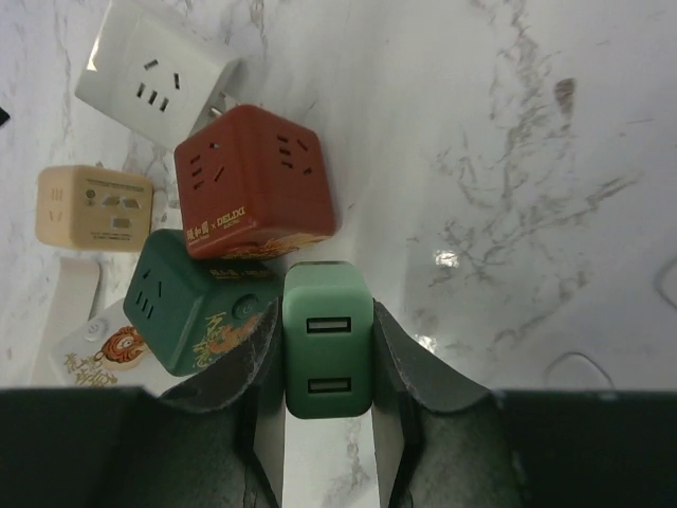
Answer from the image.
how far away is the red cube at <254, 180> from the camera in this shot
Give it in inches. 6.7 in.
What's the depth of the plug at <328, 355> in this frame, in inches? 4.6 in.
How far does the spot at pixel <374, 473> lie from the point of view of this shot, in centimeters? 19.7 cm.
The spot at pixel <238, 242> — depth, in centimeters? 18.1 cm.
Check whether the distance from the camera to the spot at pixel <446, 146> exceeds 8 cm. Yes.
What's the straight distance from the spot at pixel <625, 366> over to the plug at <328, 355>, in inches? 4.2 in.
